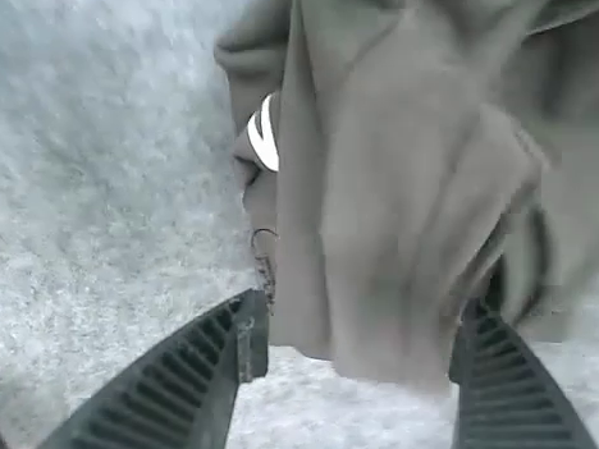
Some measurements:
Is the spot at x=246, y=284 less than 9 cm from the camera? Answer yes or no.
no
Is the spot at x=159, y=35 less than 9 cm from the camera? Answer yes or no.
no
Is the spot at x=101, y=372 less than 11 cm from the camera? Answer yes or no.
no
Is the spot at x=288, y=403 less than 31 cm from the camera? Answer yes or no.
yes
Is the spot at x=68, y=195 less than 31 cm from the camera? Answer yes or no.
yes
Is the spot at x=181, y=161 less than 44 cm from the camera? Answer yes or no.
yes
